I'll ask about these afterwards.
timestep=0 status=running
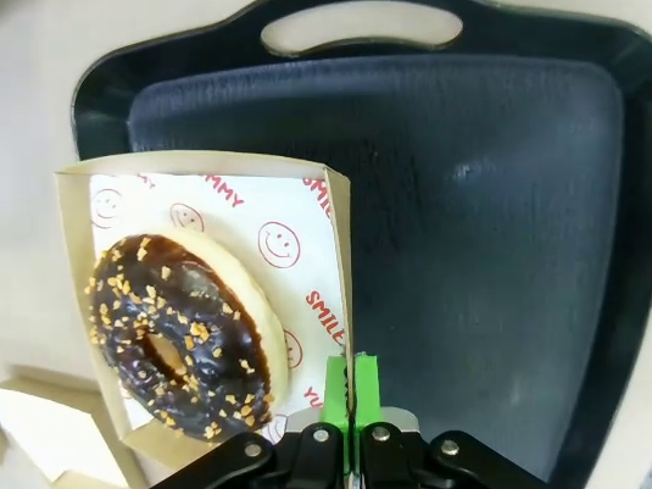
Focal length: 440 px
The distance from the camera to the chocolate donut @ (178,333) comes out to 0.147 metres.
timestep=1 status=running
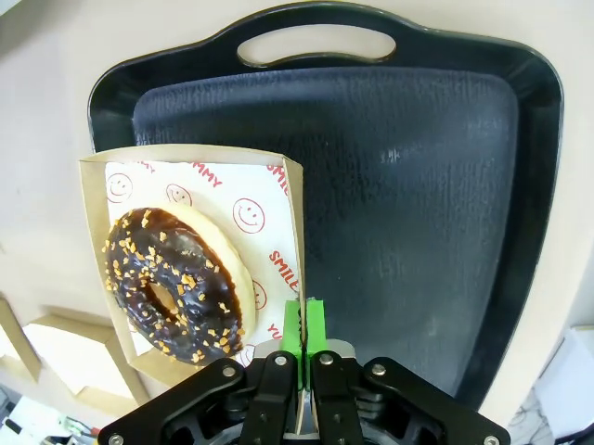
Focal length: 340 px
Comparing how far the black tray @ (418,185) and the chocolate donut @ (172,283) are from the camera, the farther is the black tray.
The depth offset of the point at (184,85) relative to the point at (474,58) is 0.033 metres.
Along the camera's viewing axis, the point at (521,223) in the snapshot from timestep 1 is 0.187 metres out.
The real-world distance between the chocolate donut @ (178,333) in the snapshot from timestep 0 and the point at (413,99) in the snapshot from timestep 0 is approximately 0.137 metres.
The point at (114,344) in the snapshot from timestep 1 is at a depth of 0.280 metres.
